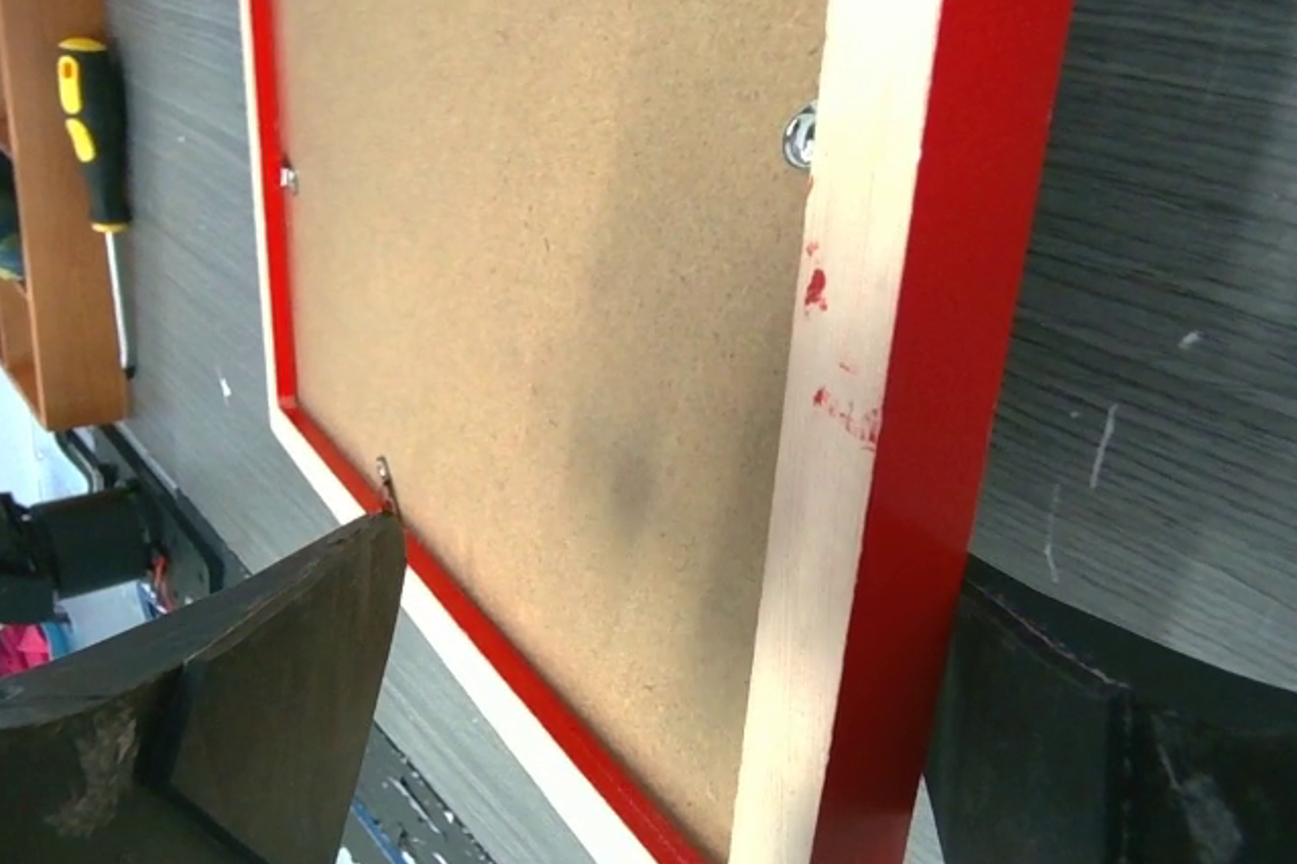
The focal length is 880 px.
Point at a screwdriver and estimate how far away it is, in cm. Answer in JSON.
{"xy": [88, 78], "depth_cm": 46.3}
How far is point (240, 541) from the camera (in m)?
0.489
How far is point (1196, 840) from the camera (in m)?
0.065
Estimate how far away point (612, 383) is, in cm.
17.7
